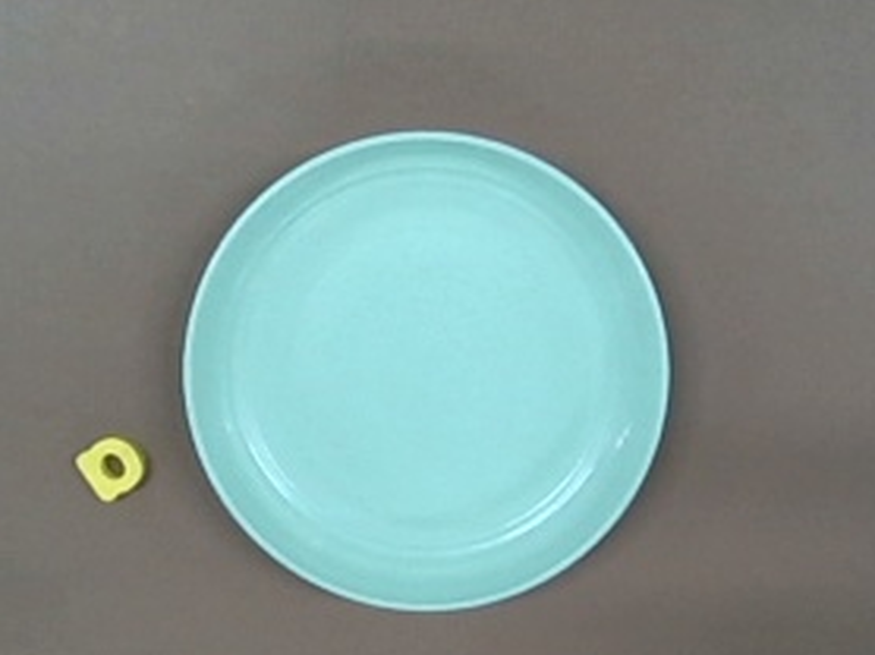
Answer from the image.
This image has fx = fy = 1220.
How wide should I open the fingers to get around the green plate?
about 19.9 cm
